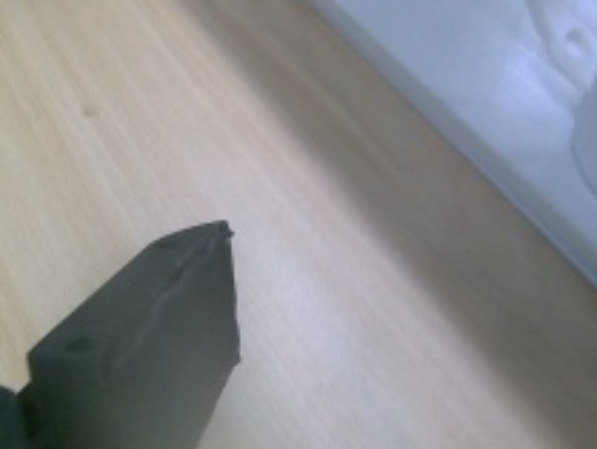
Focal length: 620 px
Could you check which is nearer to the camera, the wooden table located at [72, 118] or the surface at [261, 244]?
That's the surface at [261, 244].

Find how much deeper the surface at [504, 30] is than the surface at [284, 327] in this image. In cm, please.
About 7 centimeters.

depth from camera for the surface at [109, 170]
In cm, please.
22 centimeters from the camera.

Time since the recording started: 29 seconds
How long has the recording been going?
29 seconds

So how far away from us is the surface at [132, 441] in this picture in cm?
Maybe 7 centimeters.

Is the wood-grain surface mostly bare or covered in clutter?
Mostly bare

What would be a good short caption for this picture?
Dark gripper finger above a pale wood-grain surface

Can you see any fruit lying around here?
No

